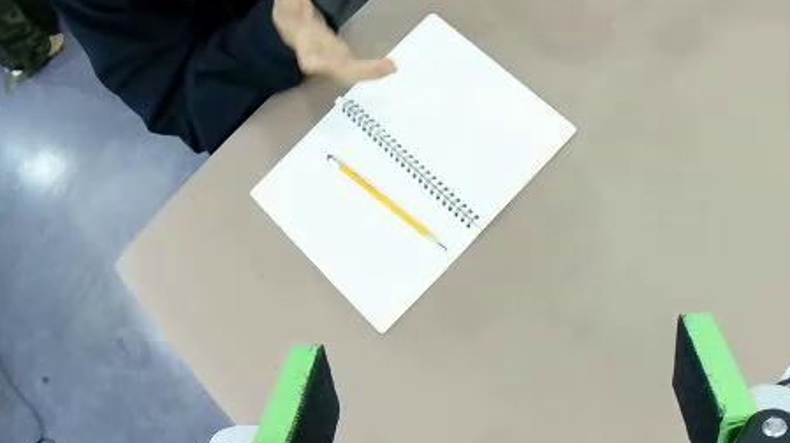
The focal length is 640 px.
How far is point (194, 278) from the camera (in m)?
0.638
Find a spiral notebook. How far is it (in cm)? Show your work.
Location: (430, 148)
Endpoints: (316, 264), (501, 69)
Size in the image = √((501 − 316)² + (264 − 69)²) = 269 px
True size ≈ 27.6 cm
Distance from the camera = focal length × true size / size in the image = 640 × 27.6 / 269 = 65.7 cm
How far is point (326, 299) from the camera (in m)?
0.613
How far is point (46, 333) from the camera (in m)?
1.548
